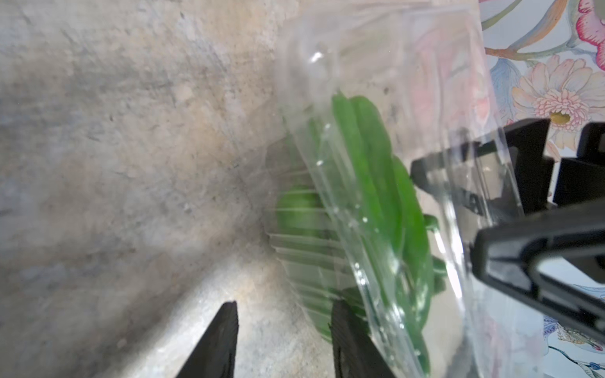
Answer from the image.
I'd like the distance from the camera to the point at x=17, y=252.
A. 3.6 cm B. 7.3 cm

B

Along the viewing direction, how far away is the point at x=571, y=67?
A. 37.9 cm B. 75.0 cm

A

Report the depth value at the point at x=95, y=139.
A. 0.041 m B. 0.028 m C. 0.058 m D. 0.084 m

D

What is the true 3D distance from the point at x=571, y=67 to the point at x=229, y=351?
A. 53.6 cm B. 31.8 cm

A

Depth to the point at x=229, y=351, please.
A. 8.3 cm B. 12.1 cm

A

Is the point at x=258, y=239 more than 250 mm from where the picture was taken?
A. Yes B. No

B

